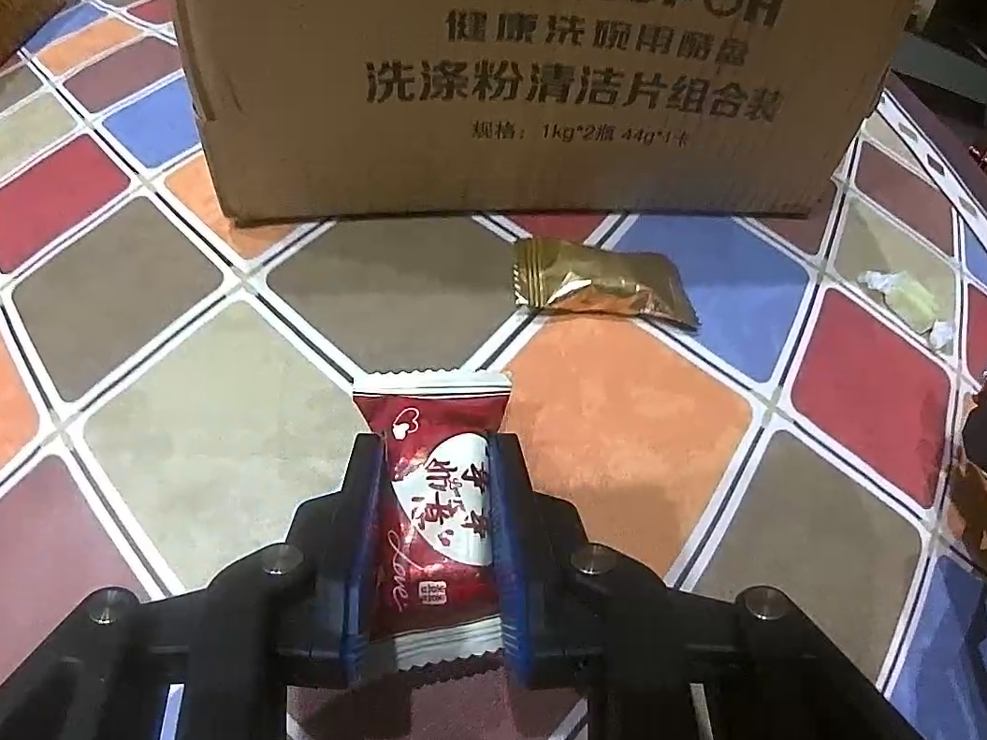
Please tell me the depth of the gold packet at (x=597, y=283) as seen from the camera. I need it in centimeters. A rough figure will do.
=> about 16 centimeters
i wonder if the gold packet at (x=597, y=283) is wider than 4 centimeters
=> no
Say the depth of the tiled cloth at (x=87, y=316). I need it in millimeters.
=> about 164 millimeters
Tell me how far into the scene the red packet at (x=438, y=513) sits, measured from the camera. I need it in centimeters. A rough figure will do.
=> about 10 centimeters
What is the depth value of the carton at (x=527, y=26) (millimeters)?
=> about 135 millimeters
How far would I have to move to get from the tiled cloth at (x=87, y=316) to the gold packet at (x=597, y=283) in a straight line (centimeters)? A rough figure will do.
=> about 16 centimeters
